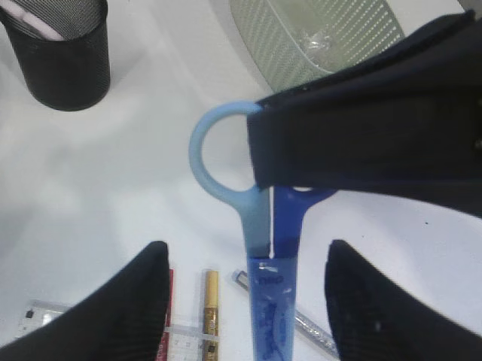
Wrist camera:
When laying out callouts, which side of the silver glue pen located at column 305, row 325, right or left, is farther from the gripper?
right
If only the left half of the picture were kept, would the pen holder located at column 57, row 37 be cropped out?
no
